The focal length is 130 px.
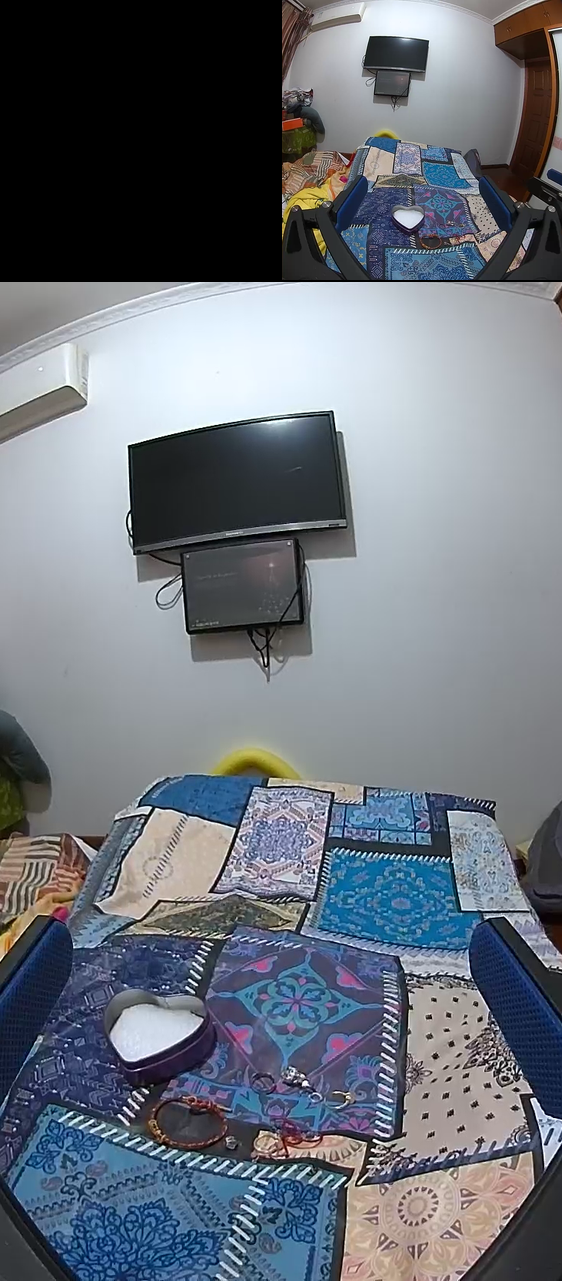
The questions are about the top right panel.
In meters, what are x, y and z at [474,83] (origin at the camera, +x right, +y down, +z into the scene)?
(0.718, -0.768, 1.575)

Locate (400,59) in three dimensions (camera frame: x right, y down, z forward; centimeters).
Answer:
(-24.2, -91.1, 128.6)

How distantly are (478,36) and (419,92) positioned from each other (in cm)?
128.7

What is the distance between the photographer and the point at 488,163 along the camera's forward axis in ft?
6.564

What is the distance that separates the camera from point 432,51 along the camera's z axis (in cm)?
137.4

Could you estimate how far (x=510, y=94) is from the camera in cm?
171.0

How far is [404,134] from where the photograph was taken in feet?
5.343

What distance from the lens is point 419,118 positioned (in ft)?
5.243

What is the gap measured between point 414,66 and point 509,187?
2070 mm

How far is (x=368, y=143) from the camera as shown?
0.814m

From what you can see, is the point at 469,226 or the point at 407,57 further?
the point at 407,57

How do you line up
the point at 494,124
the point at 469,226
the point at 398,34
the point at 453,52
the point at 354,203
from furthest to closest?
the point at 494,124 → the point at 453,52 → the point at 398,34 → the point at 469,226 → the point at 354,203

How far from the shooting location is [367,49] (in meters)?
1.176

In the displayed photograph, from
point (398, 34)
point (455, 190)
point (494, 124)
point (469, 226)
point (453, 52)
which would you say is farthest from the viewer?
point (494, 124)

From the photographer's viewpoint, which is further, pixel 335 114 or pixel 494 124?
pixel 494 124

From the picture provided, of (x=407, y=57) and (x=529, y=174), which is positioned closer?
(x=407, y=57)

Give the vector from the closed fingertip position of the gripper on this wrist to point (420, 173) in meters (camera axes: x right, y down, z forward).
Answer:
(-0.009, 0.157, 0.618)

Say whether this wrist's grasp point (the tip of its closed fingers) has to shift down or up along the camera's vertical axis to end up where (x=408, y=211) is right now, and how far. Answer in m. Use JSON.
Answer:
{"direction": "down", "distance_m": 0.186}

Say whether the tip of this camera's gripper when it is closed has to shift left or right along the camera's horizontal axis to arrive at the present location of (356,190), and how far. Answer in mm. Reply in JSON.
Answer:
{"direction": "left", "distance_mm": 52}

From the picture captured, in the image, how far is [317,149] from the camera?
1447 millimetres

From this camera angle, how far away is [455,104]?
1.619 m

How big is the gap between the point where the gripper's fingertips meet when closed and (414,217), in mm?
283

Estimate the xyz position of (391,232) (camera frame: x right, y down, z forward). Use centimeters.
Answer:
(-8.3, 25.4, 29.0)

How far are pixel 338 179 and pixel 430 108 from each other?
1.286 meters

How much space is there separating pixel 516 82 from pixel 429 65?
1.537 metres

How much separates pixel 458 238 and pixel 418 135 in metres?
1.416

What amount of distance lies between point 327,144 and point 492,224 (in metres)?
1.916
